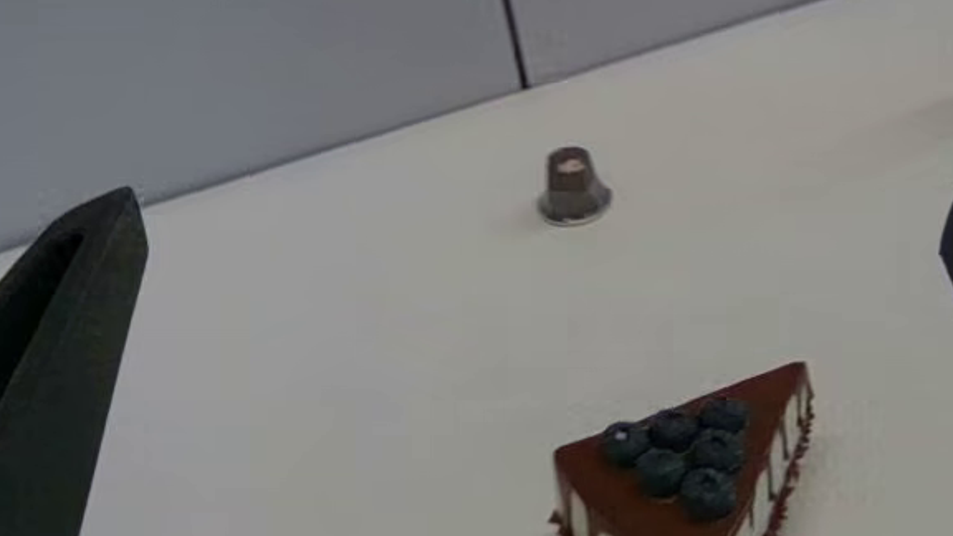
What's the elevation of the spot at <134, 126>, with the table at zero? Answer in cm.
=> Its height is 5.0cm.
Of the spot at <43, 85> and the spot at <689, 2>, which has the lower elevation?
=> The spot at <689, 2> is lower.
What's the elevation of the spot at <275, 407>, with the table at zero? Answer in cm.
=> It's 0.0cm up.
